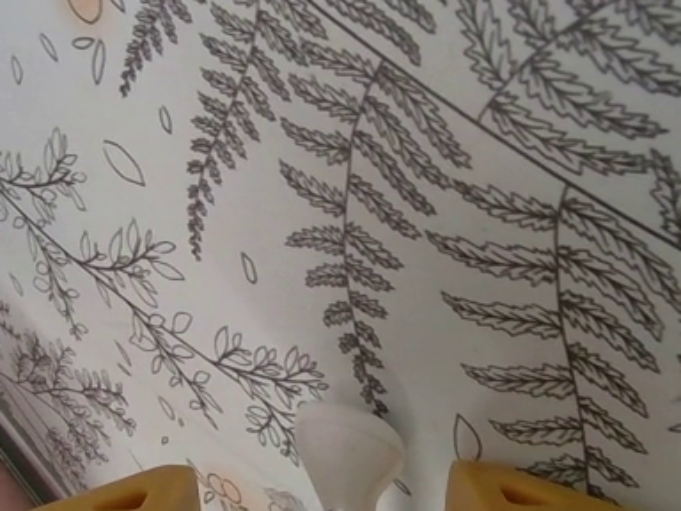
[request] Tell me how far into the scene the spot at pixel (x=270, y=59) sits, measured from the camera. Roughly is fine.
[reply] That's 9 centimeters.
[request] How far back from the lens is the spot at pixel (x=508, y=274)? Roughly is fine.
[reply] Approximately 8 centimeters.
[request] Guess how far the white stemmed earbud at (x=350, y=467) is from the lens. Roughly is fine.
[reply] It's roughly 9 centimeters from the lens.
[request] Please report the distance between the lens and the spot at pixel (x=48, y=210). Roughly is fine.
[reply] Around 14 centimeters.
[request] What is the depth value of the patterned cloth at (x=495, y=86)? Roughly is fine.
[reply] 7 centimeters, roughly.
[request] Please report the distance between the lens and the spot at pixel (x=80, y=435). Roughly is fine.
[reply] It's about 17 centimeters away.
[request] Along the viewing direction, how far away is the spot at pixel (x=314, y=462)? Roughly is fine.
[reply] Estimated at 10 centimeters.
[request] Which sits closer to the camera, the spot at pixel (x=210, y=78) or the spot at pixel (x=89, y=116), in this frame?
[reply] That would be the spot at pixel (x=210, y=78).
